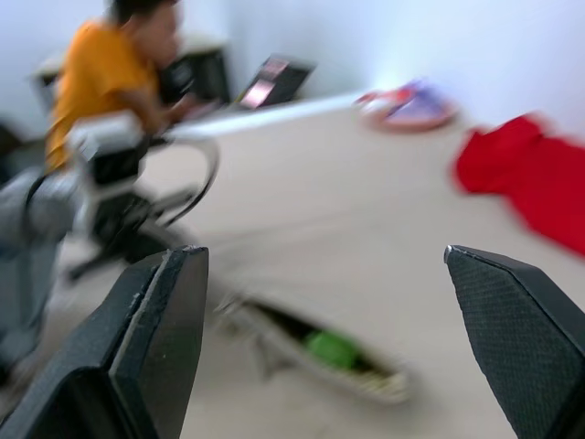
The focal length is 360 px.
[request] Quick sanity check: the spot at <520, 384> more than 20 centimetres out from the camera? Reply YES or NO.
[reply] NO
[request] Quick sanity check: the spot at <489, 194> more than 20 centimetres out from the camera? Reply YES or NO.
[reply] YES
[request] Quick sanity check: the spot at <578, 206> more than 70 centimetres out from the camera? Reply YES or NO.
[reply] NO
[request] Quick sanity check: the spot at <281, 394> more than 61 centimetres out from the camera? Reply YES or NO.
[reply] NO
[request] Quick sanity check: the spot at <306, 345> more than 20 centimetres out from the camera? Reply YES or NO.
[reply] YES
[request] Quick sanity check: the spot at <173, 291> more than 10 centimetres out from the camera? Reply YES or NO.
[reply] NO
